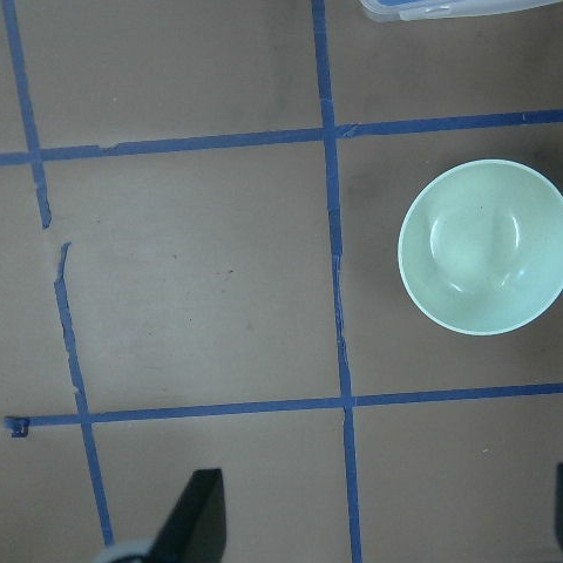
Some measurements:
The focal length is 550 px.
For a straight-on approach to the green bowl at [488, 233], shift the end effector 4.3 in right and 2.5 in up.
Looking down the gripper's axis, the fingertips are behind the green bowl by 12.3 in.
